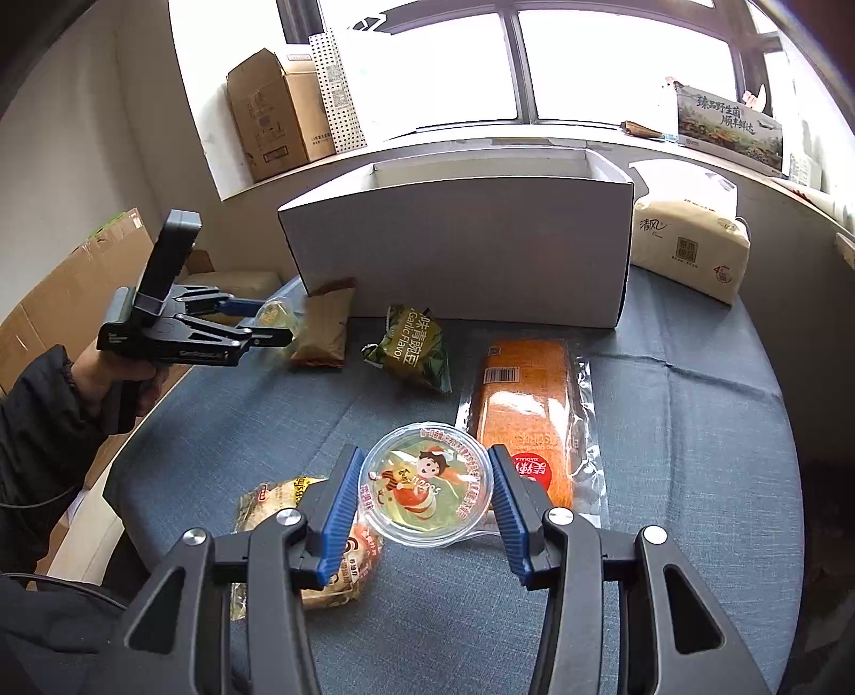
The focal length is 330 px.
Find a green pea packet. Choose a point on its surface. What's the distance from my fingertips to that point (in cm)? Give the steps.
Where the fingertips would meet: pixel (423, 460), depth ≈ 12.9 cm
Green pea packet: pixel (414, 348), depth ≈ 21.8 cm
Forward = object depth - fingertip depth = 21.8 - 12.9 = 8.9 cm
Right of the fingertips ≈ -0.6 cm
Down from the fingertips ≈ -5.1 cm
Total distance = sqrt(forward^2 + right^2 + down^2) = sqrt(8.9^2 + (-0.6)^2 + (-5.1)^2) = 10.3 cm
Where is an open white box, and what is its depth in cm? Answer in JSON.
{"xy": [455, 256], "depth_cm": 23.8}
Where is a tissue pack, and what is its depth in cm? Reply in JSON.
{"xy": [689, 240], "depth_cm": 22.7}
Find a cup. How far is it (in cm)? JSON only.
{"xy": [275, 316], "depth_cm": 29.1}
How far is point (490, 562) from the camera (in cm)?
13.6
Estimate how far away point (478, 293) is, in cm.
25.5
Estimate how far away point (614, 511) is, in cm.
13.7
